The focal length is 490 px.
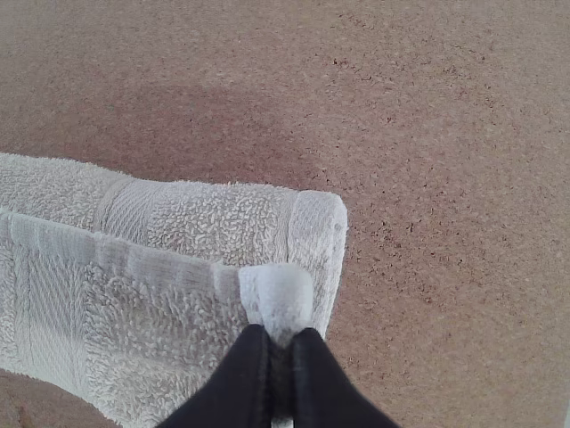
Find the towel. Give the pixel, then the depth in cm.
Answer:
[134, 312], 9.9 cm

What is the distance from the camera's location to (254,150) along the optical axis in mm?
205

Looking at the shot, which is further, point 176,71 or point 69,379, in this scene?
point 176,71

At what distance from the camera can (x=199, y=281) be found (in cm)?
9.6

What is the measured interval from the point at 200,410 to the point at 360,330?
13.9 cm

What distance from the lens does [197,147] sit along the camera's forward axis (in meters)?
0.208

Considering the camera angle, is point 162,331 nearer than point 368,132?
Yes

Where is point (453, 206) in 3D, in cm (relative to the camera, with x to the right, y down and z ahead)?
(6.6, -0.8, 19.1)

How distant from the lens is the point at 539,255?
0.184 m

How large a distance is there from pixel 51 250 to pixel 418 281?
0.454 feet

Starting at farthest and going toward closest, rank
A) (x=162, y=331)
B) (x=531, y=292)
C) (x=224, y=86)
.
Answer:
(x=224, y=86)
(x=531, y=292)
(x=162, y=331)

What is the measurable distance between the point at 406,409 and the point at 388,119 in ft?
0.397

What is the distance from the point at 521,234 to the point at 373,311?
7.1cm

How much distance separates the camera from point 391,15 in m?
0.207

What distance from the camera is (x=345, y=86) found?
204 mm

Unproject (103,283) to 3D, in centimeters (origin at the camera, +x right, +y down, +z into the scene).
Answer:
(-4.1, 1.3, 9.9)

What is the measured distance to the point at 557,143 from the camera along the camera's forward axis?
18.9 centimetres

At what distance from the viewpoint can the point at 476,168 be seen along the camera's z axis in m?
0.192
